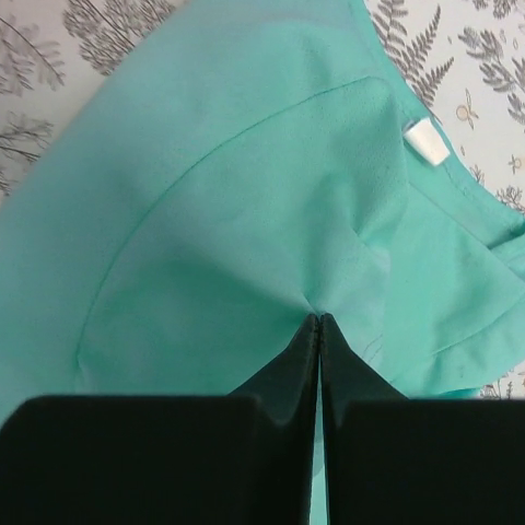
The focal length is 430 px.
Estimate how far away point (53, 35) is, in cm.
17.5
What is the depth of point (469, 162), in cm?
25.8
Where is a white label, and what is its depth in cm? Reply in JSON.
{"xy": [424, 142], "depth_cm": 23.6}
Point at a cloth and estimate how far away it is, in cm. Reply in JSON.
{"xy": [301, 241], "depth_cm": 16.1}
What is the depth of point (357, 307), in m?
0.164
